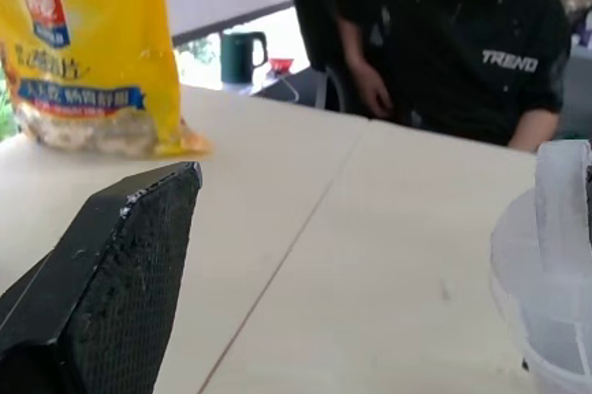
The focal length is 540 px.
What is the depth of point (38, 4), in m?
0.516
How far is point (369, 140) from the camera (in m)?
0.726
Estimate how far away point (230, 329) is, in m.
0.405
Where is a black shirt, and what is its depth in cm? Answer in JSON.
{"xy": [477, 44], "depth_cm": 105.0}
